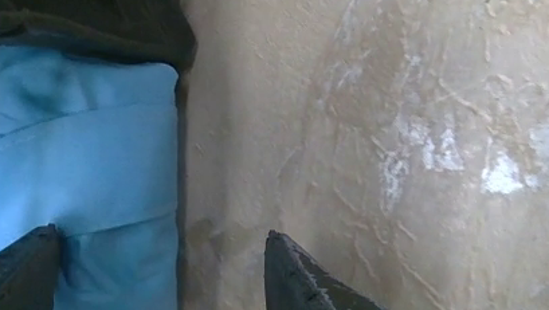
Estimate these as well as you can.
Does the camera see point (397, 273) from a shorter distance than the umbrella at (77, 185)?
no

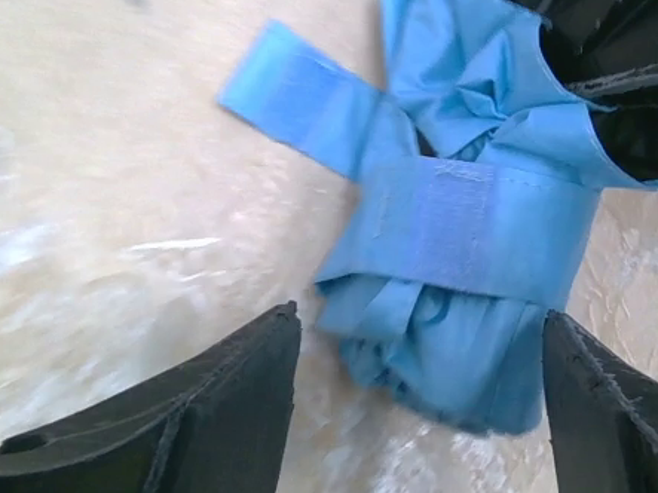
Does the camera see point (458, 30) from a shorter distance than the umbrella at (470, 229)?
no

